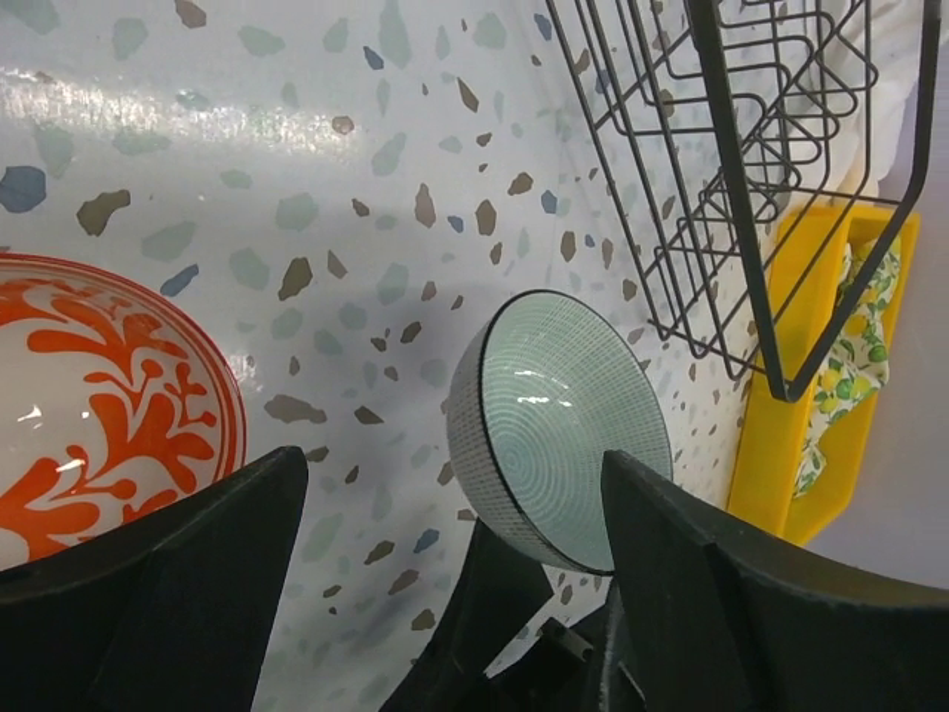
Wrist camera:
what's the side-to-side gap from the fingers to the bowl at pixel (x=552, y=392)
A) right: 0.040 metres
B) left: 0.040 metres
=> A
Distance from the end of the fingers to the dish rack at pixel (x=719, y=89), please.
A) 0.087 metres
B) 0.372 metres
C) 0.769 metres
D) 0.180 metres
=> D
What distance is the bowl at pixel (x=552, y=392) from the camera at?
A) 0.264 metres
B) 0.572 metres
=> A
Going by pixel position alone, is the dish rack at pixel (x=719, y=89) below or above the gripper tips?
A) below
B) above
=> B
